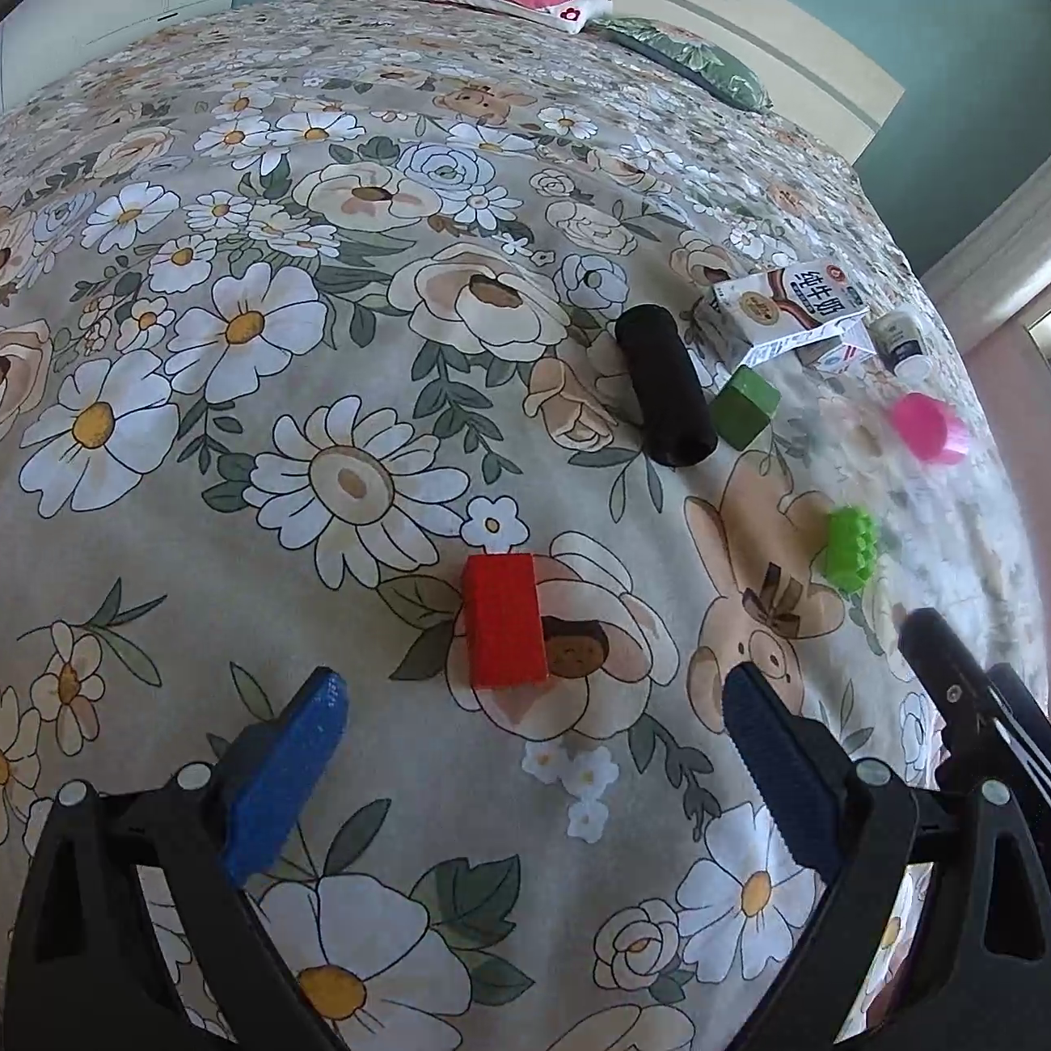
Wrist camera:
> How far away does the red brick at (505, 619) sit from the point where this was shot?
14.4 centimetres
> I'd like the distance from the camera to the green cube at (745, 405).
23.0 centimetres
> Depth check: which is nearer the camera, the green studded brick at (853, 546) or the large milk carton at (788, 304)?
The green studded brick
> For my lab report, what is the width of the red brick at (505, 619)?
2.3 centimetres
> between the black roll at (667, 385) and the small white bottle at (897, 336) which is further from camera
The small white bottle
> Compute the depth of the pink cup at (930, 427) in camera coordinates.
31.8 centimetres
